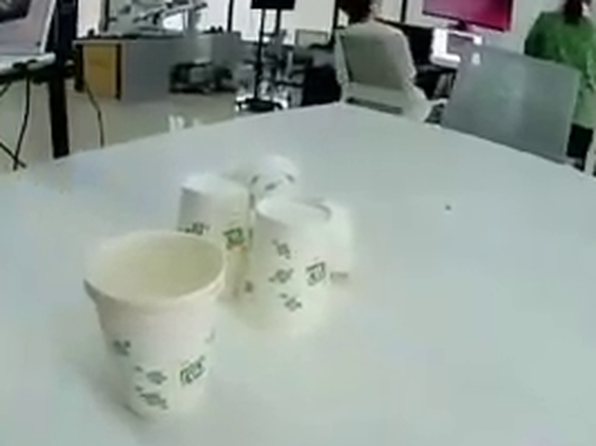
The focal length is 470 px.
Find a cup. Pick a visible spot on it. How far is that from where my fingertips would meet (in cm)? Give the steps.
Where the fingertips would meet: pixel (302, 435), depth ≈ 12.8 cm
Cup: pixel (155, 284), depth ≈ 25.7 cm
Ahead = object depth - fingertip depth = 25.7 - 12.8 = 12.9 cm
Right of the fingertips ≈ -7.1 cm
Down from the fingertips ≈ -3.2 cm
Total distance = sqrt(ahead^2 + right^2 + down^2) = sqrt(12.9^2 + (-7.1)^2 + (-3.2)^2) = 15.1 cm
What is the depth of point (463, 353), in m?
0.329
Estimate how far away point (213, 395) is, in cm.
27.8
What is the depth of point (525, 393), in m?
0.287
